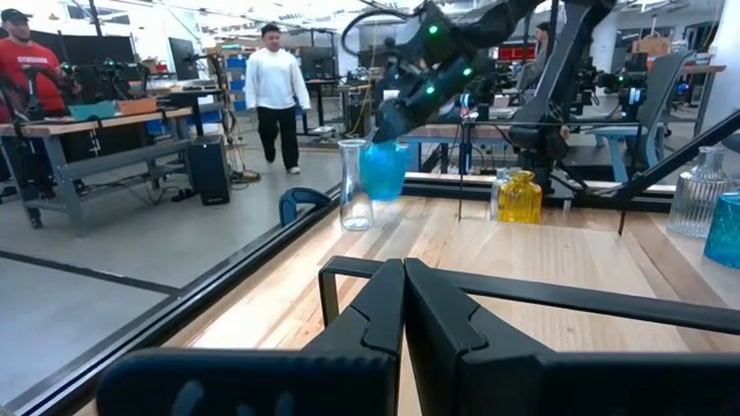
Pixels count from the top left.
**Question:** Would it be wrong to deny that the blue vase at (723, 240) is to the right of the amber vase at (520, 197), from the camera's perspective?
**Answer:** yes

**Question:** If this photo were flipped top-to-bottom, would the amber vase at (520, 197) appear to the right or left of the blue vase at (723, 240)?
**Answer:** left

